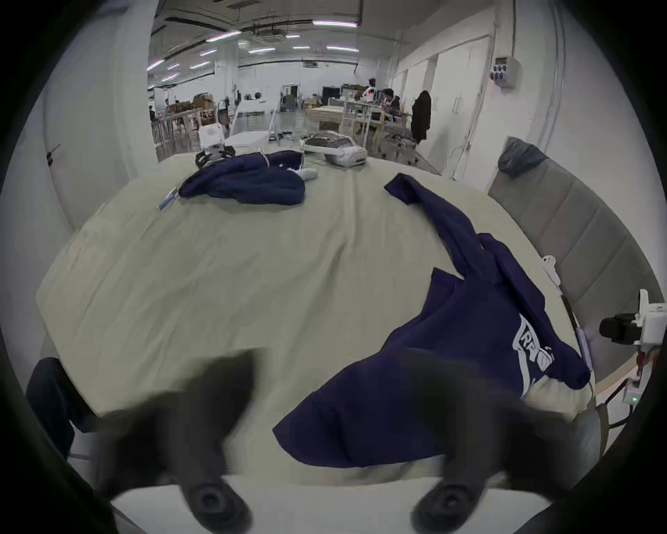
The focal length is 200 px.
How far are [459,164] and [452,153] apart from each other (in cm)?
31.0

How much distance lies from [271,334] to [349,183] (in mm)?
515

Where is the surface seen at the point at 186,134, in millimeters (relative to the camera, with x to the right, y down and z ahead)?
(-3834, -3467, 3390)

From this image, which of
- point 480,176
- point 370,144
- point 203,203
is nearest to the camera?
point 203,203

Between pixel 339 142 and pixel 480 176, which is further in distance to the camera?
pixel 480 176

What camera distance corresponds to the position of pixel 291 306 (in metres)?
0.274

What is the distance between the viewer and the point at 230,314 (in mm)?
249

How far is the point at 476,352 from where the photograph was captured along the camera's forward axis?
222 millimetres

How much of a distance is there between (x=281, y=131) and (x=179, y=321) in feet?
14.187

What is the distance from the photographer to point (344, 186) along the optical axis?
0.565 meters

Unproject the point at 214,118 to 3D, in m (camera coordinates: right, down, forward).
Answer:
(-3.035, -3.820, 3.486)

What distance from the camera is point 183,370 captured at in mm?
181

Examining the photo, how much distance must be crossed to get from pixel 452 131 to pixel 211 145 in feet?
10.133

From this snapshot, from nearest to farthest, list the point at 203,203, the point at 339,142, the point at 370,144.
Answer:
the point at 203,203 → the point at 339,142 → the point at 370,144

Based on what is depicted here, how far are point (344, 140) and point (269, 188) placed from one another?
439 mm

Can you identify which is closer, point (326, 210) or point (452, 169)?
point (326, 210)

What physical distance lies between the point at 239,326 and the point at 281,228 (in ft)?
0.715

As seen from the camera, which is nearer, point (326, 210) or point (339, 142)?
point (326, 210)

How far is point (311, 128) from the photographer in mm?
3825

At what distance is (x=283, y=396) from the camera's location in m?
0.189

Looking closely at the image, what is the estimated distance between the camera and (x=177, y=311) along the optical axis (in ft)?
0.770

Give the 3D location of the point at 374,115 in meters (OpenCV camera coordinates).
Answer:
(0.820, -3.072, 3.172)

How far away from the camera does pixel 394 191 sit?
0.567 meters
